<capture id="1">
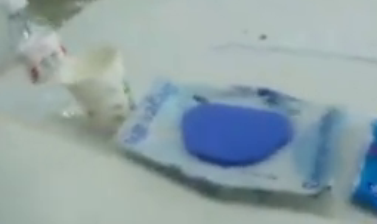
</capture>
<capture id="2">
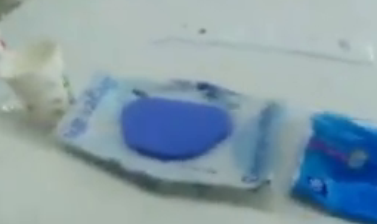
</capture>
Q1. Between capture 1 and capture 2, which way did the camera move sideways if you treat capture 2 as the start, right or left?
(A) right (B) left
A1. B

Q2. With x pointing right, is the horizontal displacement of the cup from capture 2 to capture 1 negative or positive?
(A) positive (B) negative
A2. A

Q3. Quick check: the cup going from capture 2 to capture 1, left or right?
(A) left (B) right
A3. B

